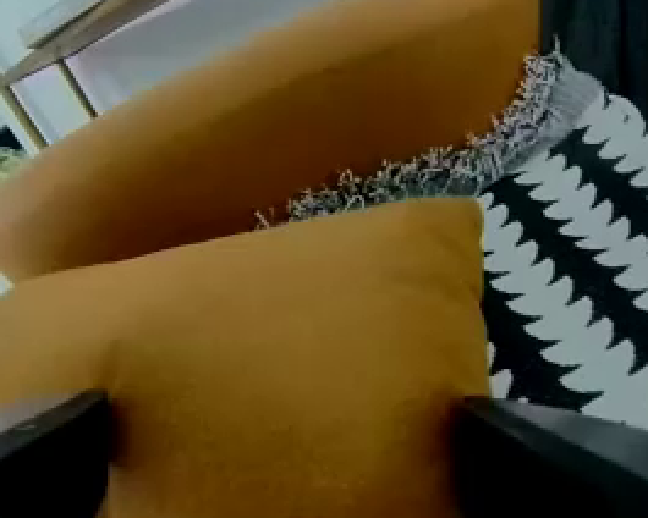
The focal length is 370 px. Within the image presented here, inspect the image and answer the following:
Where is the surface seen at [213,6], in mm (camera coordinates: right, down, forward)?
(-246, -583, 703)

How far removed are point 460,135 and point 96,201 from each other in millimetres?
269

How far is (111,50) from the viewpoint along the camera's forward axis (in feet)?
2.373

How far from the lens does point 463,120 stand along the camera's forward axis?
0.245 meters

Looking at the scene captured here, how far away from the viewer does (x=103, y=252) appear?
0.256 m

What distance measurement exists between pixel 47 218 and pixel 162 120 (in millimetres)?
123

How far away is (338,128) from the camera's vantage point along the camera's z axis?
0.773ft

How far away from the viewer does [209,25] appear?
0.732 metres

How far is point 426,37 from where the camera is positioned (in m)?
0.213

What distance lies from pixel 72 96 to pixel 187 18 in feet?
1.222

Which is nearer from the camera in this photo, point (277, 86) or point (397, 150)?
point (277, 86)

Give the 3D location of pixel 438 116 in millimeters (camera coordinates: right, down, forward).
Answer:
(82, -98, 240)

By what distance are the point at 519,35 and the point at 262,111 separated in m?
0.187

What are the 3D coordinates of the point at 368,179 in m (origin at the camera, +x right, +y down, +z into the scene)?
(0.032, -0.057, 0.259)

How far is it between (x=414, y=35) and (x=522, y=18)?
3.18 inches

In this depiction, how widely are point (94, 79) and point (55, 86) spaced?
0.364ft

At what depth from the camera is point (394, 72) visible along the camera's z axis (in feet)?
0.722

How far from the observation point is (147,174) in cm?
23.0

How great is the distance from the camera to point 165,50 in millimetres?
751

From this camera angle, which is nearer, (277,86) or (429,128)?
(277,86)

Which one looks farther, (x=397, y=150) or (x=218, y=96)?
(x=397, y=150)
